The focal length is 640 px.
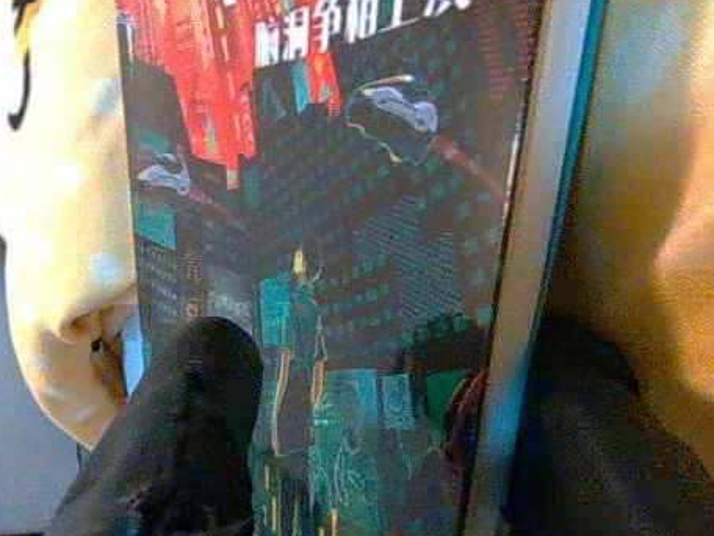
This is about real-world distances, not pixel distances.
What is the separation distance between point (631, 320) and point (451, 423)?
28mm

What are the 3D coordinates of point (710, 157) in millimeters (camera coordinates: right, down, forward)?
(41, -13, 76)

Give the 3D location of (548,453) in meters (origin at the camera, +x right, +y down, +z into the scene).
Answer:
(0.022, 0.022, 0.074)

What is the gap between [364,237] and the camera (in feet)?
0.311

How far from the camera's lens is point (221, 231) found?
0.491ft

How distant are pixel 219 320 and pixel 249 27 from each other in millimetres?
56

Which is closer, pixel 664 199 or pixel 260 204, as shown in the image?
pixel 664 199

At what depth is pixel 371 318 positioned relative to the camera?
9.7cm

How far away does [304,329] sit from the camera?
0.395 ft

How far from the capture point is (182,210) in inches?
6.68

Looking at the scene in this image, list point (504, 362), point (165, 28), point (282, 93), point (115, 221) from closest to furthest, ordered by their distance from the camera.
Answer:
point (504, 362) → point (282, 93) → point (165, 28) → point (115, 221)

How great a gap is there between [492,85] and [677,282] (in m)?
0.035

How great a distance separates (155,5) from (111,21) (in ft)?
0.164

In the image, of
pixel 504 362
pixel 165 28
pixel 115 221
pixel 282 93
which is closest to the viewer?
pixel 504 362

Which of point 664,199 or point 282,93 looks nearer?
point 664,199

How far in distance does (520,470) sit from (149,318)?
0.156m

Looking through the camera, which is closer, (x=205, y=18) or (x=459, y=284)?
(x=459, y=284)

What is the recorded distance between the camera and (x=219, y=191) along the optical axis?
0.146 meters

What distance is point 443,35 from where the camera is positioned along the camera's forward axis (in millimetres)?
72

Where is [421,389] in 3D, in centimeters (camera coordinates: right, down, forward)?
(0.9, 1.7, 8.6)

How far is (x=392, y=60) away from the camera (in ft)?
0.264

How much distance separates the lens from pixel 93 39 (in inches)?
7.98
